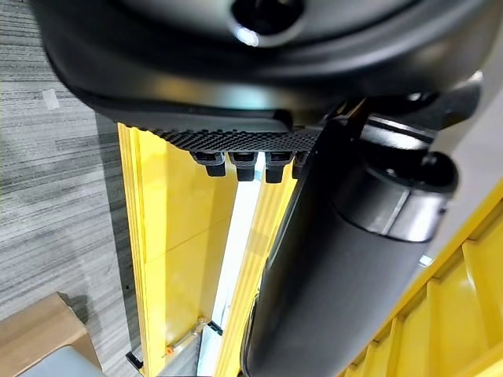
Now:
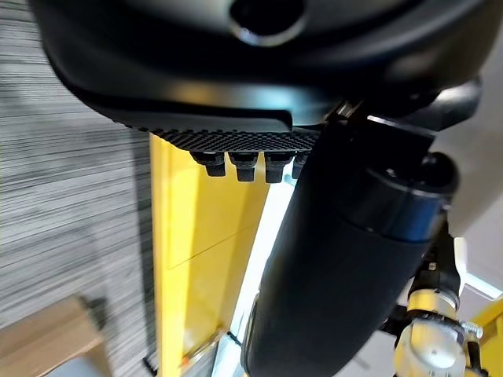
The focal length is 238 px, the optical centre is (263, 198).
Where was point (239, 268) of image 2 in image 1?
[214, 258]
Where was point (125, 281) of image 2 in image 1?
[104, 279]
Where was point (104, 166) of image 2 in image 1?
[73, 172]
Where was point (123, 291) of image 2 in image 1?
[103, 289]
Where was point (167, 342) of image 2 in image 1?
[149, 332]
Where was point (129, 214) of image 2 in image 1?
[102, 214]
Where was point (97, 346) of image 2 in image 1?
[81, 337]
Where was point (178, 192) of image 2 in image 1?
[147, 190]
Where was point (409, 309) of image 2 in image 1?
hidden
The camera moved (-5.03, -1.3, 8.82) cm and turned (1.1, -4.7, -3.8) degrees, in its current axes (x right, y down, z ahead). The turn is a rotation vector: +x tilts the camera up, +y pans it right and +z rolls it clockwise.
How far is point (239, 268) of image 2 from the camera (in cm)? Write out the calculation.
Match in image 1: (214, 258)
Lens distortion: small
With the camera's turn undone = (214, 258) rotated by (-1.1, 4.7, 3.8) degrees = (230, 259)
Disparity in x = 230 − 239 = -9 px, too small to triangulate
Depth by eye ≈ 103.7 cm
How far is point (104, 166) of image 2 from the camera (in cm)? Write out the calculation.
Match in image 1: (73, 172)
Lens distortion: small
With the camera's turn undone = (73, 172) rotated by (-1.1, 4.7, 3.8) degrees = (105, 167)
Disparity in x = 105 − 104 = 1 px, too small to triangulate
Depth by eye ≈ 58.6 cm
